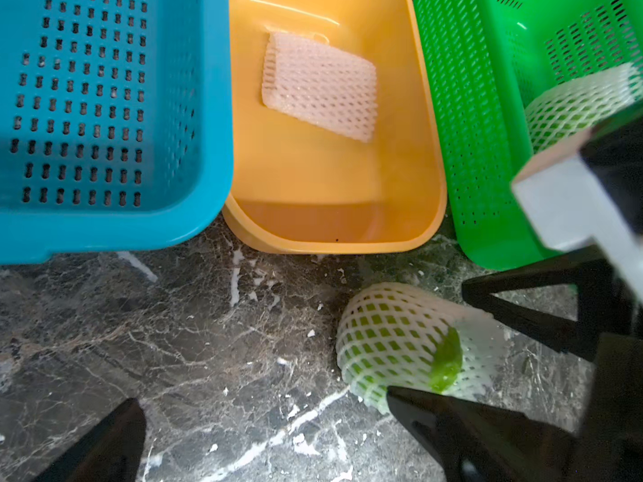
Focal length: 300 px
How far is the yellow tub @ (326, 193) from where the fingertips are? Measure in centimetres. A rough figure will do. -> About 19 cm.
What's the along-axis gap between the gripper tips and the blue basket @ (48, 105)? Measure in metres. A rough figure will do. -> About 0.16 m.
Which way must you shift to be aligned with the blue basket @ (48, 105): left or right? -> Left.
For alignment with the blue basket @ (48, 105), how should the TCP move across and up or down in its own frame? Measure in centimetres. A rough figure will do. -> Left: 16 cm, then up: 7 cm.
